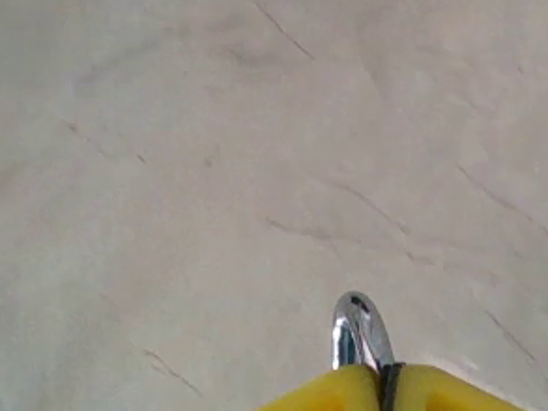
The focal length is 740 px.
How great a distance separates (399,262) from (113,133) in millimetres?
141

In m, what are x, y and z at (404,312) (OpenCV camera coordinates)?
(0.033, 0.026, 0.182)

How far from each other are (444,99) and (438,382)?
4.01 inches

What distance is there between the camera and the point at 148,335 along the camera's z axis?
0.264 metres

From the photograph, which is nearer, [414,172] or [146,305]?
[414,172]

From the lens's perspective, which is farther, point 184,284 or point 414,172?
point 184,284

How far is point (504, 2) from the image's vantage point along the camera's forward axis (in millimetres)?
160

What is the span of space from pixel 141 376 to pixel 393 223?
0.124m

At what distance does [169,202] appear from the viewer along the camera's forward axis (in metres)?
0.256

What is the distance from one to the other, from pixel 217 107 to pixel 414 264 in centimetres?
9.0

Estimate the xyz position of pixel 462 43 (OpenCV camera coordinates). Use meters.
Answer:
(0.045, -0.038, 0.169)

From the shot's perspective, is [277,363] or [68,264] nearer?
[277,363]

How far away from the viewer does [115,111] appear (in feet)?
0.928

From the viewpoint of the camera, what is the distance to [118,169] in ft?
0.921

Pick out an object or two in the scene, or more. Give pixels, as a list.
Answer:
- key (361, 335)

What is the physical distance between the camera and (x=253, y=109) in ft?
0.738

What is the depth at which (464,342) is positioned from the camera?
16.9 cm

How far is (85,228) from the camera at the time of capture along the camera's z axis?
29.7 centimetres
